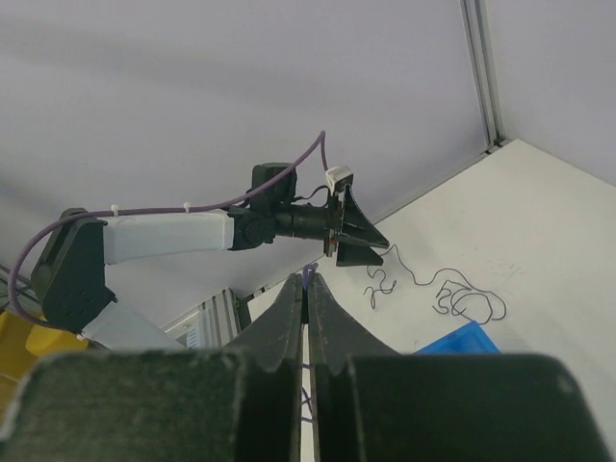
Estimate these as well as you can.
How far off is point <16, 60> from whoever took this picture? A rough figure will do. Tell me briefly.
In this image, the depth of point <16, 60> is roughly 0.55 metres.
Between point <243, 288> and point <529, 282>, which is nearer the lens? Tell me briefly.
Looking at point <529, 282> and point <243, 288>, the camera sits closer to point <529, 282>.
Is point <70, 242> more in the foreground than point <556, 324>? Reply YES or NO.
YES
